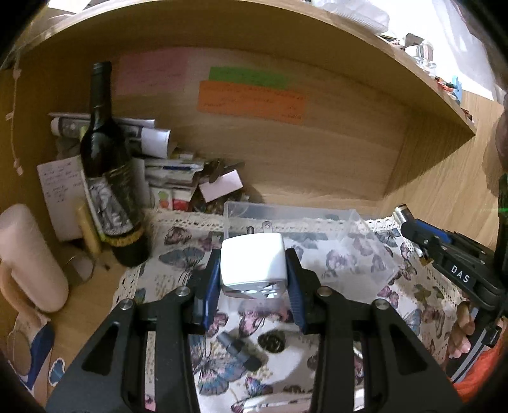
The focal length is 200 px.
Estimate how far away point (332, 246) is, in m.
0.371
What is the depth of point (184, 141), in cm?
35.5
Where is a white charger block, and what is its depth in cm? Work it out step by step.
Pixel: (253, 260)
Endpoints: (220, 267), (285, 264)
Size in pixels = √((285 - 220)² + (267 - 264)²) = 65 px
Real size ≈ 3.5 cm
Depth = focal length × real size / size in pixels = 200 × 3.5 / 65 = 10.8 cm
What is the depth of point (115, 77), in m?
0.246
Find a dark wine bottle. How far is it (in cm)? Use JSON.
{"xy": [104, 152], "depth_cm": 16.9}
